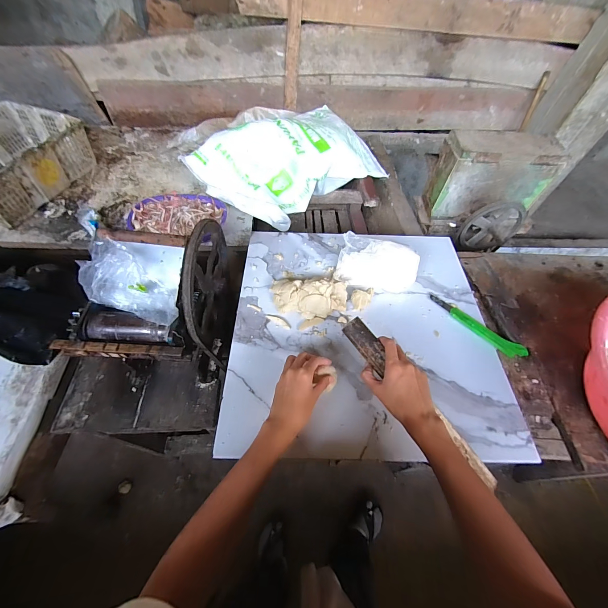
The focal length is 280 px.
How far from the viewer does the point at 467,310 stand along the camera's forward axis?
590 millimetres

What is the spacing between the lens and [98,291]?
51.9cm

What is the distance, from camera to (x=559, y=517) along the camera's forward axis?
1153 mm

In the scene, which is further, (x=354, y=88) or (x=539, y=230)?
(x=539, y=230)

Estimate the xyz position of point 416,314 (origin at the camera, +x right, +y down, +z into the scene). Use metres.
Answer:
(0.229, 0.020, 0.580)

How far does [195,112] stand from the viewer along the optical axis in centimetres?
134.4

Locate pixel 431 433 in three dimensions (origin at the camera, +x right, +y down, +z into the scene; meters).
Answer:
(0.159, 0.162, 0.357)

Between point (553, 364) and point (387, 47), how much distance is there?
1440mm

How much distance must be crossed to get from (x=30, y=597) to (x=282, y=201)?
1499 mm

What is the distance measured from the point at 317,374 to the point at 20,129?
1556 millimetres

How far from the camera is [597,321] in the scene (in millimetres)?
449

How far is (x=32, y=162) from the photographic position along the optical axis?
0.931 meters

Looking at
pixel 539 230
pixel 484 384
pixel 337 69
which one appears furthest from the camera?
pixel 539 230

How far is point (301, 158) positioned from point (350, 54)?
686 millimetres

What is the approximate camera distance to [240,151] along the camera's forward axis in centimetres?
100.3

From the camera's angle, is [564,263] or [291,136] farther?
[291,136]

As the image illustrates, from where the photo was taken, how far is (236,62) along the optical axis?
4.020ft

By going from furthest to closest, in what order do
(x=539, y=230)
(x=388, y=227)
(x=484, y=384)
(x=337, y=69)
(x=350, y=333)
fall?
(x=539, y=230), (x=337, y=69), (x=388, y=227), (x=484, y=384), (x=350, y=333)

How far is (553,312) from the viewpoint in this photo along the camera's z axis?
60.2 cm

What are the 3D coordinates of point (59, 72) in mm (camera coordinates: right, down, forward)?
(-1008, -953, 1174)

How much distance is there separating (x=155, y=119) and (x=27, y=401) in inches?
50.96

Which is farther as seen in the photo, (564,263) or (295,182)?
(295,182)

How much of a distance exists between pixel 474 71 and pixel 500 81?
175mm
